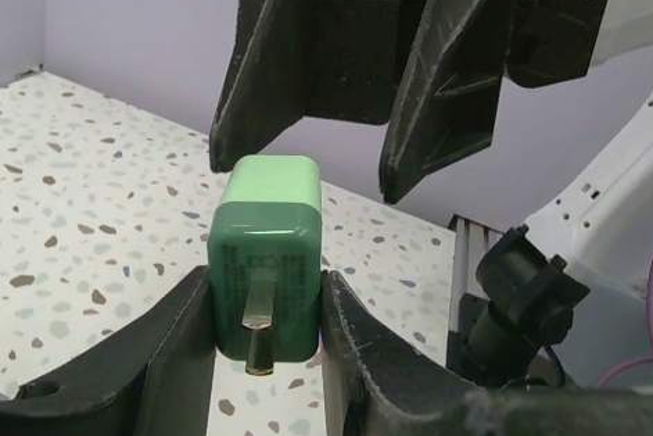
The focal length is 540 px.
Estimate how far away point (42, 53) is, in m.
0.912
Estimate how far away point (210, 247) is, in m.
0.126
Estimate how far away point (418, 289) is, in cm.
64.9
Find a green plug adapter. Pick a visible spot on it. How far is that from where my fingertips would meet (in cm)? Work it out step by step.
Where the fingertips would meet: pixel (267, 280), depth ≈ 14.8 cm
Green plug adapter: pixel (264, 257), depth ≈ 12.4 cm
Ahead = object depth − fingertip depth = 12.4 − 14.8 = -2.4 cm
Right of the fingertips ≈ 0.1 cm
Down from the fingertips ≈ -0.9 cm
Total distance = √(ahead² + right² + down²) = √((-2.4)² + 0.1² + (-0.9)²) = 2.6 cm
